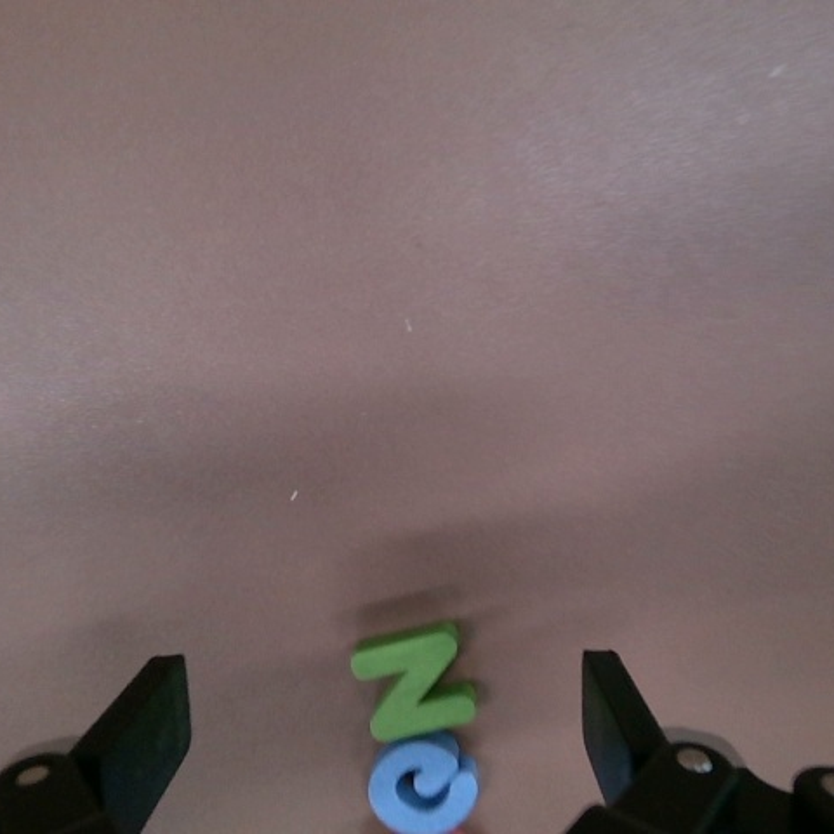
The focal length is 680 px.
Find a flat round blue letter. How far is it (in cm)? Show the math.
Pixel: (421, 782)
Endpoints: (369, 782), (476, 782)
Size in the image = 476 - 369 = 107 px
Actual size: about 3.3 cm
Distance = focal length * actual size / size in the image = 680 * 3.3 / 107 = 21.0 cm
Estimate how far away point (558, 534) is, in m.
0.20
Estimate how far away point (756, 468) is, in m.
0.19
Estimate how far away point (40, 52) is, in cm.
17.9
